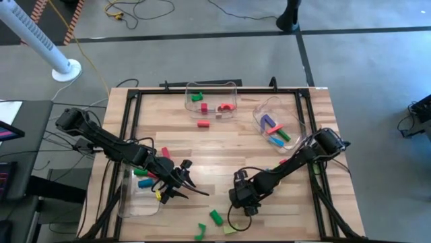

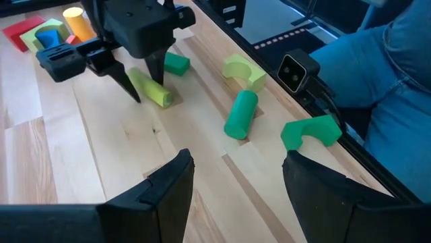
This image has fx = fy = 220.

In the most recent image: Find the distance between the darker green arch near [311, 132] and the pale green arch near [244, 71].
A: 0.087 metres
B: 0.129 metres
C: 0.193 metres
B
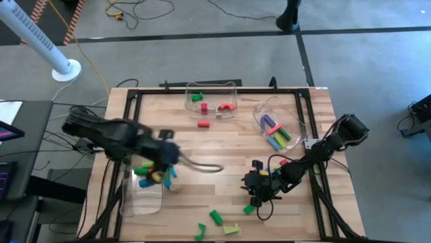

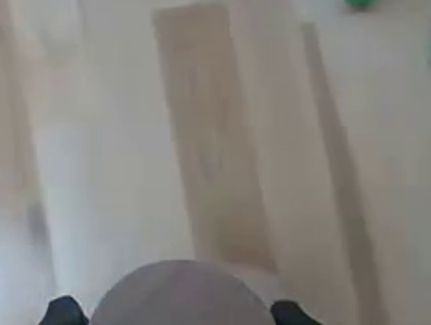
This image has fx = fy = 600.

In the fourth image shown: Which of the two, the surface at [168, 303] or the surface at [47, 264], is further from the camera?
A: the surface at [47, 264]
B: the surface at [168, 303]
A
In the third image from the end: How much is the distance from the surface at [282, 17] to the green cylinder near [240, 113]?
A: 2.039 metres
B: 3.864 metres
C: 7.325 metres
A
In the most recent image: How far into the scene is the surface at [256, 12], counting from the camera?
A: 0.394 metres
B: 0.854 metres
A
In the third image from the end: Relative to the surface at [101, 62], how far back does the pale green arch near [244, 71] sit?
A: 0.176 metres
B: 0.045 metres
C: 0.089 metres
C
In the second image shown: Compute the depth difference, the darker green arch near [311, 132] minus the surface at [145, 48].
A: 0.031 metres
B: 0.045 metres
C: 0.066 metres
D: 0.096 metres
C
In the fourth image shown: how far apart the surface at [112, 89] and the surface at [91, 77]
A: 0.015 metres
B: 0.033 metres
A
